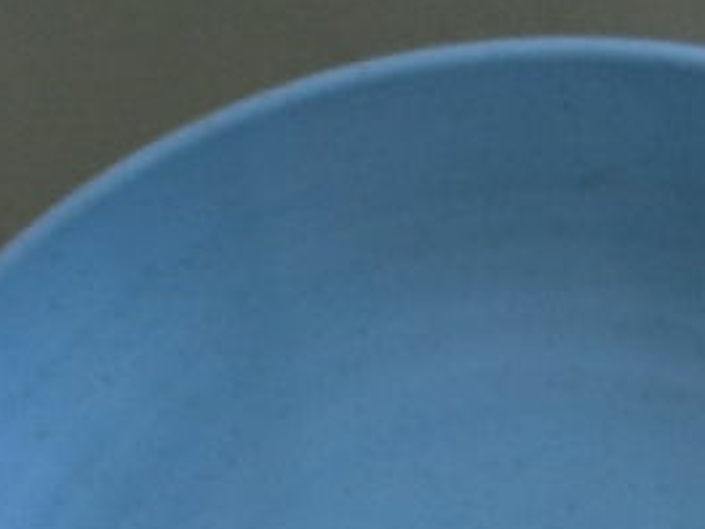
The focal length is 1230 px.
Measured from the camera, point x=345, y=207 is 174 mm away.
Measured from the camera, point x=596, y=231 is 167 mm away.
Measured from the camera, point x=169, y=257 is 178 mm away.
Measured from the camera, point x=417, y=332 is 179 mm away.
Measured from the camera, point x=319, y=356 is 182 mm away.
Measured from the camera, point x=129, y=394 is 185 mm away.
